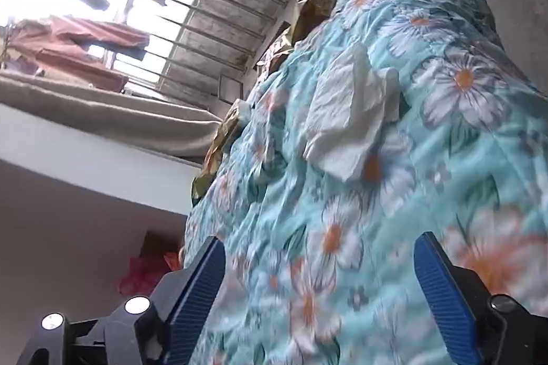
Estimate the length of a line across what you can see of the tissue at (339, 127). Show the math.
True span ≈ 9.6 cm
Edge pixels: (314, 167), (376, 69)
Apparent span = √((376 − 314)² + (167 − 69)²) = 116 px
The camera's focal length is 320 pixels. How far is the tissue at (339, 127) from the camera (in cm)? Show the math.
Depth = focal length × true span / apparent span = 320 × 9.6 / 116 = 26.5 cm
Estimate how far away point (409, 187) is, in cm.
19.5
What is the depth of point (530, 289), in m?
0.115
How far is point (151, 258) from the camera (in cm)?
121.5
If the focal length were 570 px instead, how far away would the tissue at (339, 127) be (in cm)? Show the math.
Depth = focal length × true span / apparent span = 570 × 9.6 / 116 = 47.2 cm
